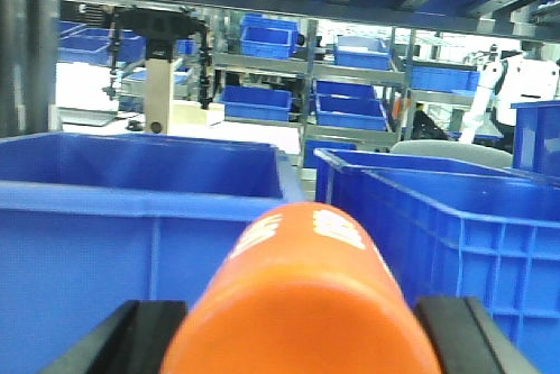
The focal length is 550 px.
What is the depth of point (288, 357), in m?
0.08
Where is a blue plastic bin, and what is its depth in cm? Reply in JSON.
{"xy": [69, 226], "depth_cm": 39.3}
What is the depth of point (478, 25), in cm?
116.2
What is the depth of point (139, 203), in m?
0.39
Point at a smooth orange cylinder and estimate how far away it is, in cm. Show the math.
Position in the image: (300, 366)
Edge pixels: (174, 336), (425, 336)
Span in the image = 425 - 174 = 251 px
Real span: about 3.8 cm
Distance = focal length * real span / span in the image = 550 * 3.8 / 251 = 8.3 cm
